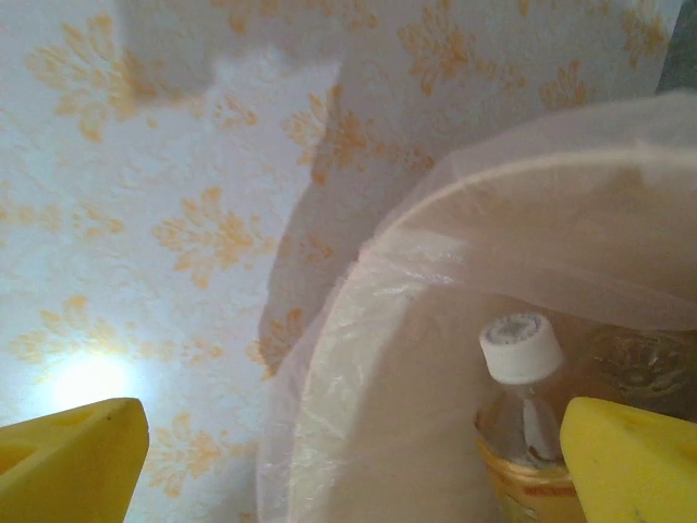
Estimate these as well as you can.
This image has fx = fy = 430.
Straight-line distance, gripper fingertips to the liner at (359, 328)?
A) 4.0 inches B) 15.0 inches C) 9.7 inches D) 6.2 inches
A
